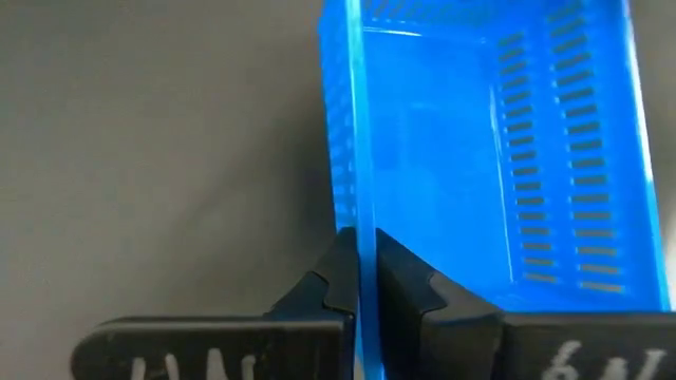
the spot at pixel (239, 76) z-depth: 0.18 meters
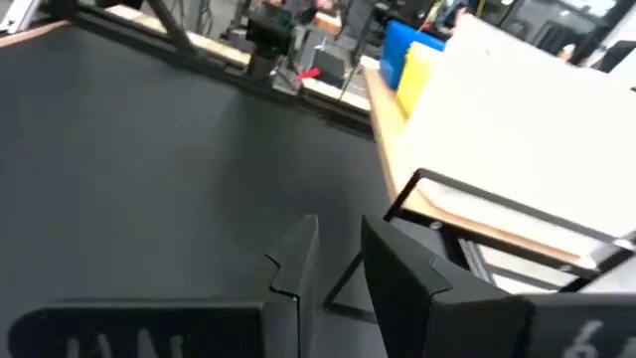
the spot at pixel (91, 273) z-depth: 0.27 meters
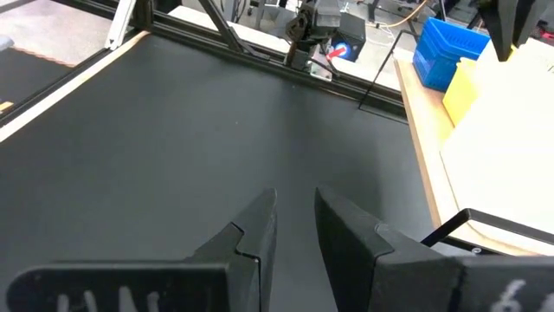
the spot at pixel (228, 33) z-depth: 0.61 meters
